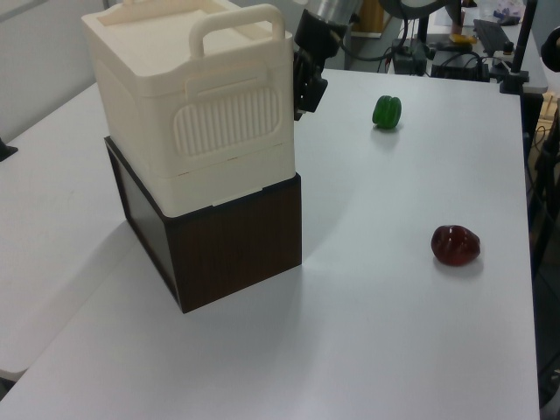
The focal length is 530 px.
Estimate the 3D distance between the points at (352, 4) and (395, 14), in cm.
9.3
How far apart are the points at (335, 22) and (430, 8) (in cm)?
15.8
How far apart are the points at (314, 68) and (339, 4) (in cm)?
10.3
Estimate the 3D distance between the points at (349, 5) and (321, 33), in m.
0.06
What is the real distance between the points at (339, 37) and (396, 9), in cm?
13.4
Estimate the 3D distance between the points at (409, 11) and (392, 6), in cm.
2.4
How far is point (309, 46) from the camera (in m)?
0.83
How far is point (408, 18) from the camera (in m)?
0.73
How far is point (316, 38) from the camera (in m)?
0.82
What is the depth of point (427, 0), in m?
0.70
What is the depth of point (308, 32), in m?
0.83
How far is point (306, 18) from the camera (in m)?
0.83
